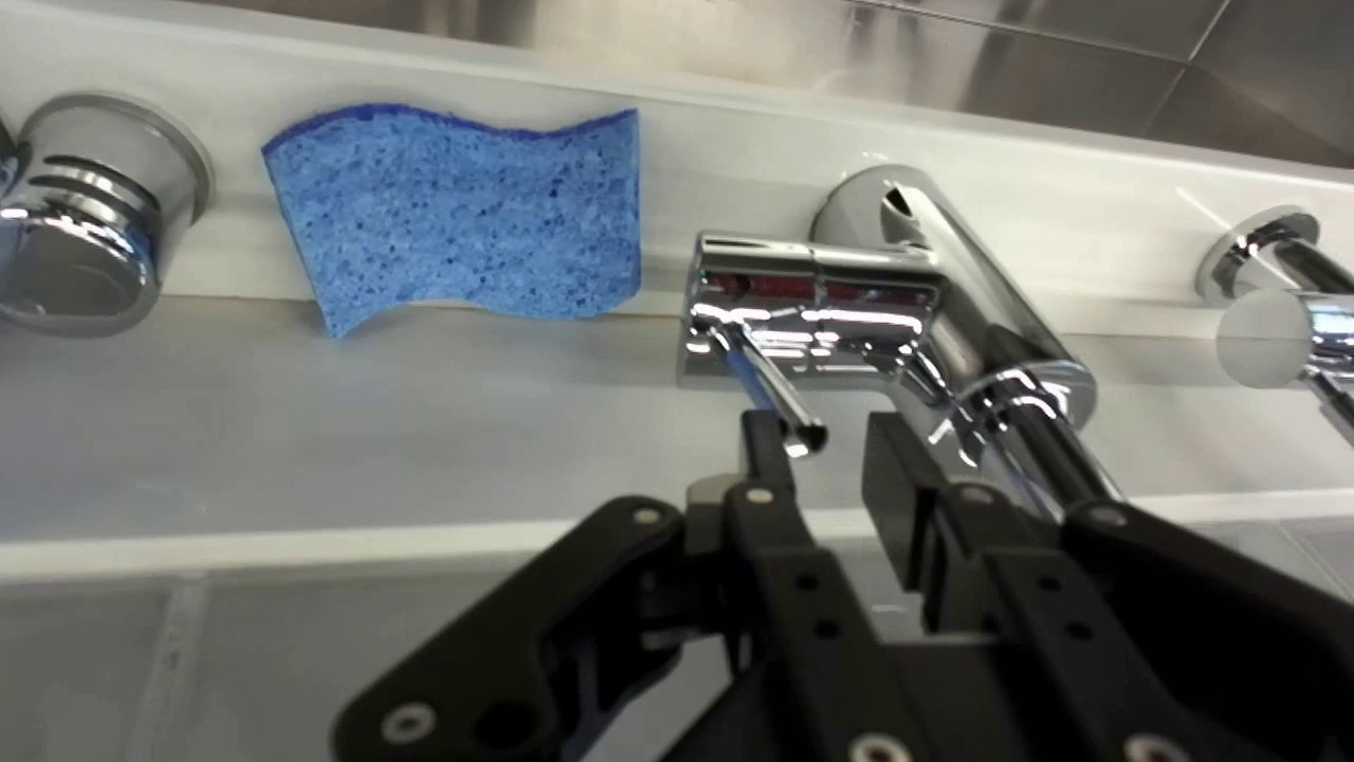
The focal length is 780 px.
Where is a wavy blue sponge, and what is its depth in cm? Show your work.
Pixel: (465, 213)
Edges: (286, 225), (639, 198)
Size in pixels = √((639 − 286)² + (225 − 198)²) = 354 px
Real size ≈ 10.5 cm
Depth = focal length × real size / size in pixels = 780 × 10.5 / 354 = 23.1 cm
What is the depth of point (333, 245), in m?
0.234
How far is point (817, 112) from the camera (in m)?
0.266
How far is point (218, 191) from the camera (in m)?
0.238
